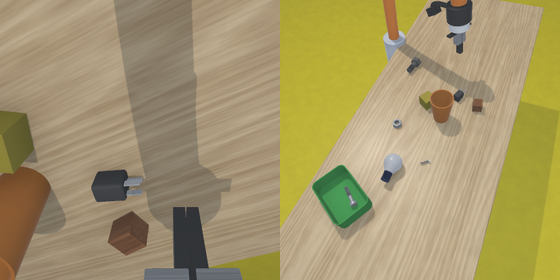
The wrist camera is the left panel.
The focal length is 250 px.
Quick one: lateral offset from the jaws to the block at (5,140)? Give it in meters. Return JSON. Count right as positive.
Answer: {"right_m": -0.137}
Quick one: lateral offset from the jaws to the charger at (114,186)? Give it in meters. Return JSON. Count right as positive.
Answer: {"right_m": -0.059}
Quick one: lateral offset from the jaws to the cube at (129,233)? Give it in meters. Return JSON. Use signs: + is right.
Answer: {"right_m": -0.050}
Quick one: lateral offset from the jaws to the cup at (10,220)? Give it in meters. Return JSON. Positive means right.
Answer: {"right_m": -0.138}
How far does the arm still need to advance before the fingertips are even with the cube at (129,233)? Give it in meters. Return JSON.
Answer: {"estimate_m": 0.101}
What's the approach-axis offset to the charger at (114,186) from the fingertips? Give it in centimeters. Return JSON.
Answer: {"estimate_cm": 9.7}
